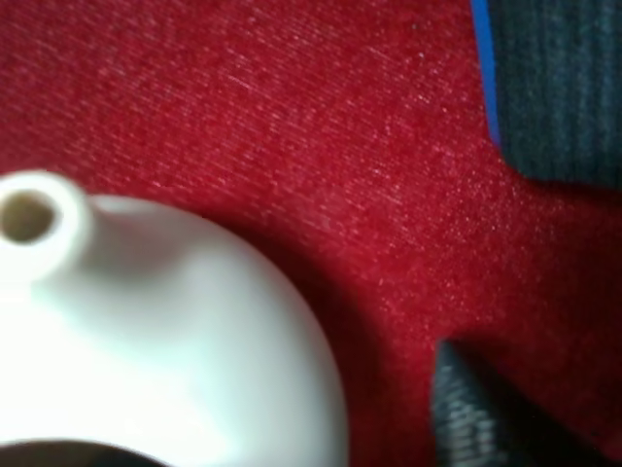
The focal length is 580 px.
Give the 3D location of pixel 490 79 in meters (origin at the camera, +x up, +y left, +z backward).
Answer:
(0.027, -0.032, -0.103)

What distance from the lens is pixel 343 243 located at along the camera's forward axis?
127 millimetres

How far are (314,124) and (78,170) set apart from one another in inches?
2.01

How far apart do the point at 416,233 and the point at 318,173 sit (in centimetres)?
2.5

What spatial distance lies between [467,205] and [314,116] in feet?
0.12

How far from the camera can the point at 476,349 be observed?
0.435ft

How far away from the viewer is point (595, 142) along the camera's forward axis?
0.305 feet

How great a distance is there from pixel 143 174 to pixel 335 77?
0.04 meters

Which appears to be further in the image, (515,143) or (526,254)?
(526,254)

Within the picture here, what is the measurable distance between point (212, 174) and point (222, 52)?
0.081 feet

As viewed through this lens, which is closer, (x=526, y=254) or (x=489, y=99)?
(x=489, y=99)

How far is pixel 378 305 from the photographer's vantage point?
0.13 m

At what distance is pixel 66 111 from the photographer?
122 millimetres

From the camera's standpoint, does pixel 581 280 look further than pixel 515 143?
Yes

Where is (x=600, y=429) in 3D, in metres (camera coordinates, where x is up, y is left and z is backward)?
(-0.045, -0.068, -0.137)

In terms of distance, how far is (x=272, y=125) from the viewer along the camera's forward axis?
0.396 ft

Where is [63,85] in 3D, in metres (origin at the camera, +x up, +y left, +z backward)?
(0.031, 0.050, -0.120)

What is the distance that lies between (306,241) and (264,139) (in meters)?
0.02

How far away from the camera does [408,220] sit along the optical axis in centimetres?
12.5

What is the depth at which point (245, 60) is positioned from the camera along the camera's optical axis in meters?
0.12

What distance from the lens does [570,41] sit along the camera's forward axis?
88 millimetres
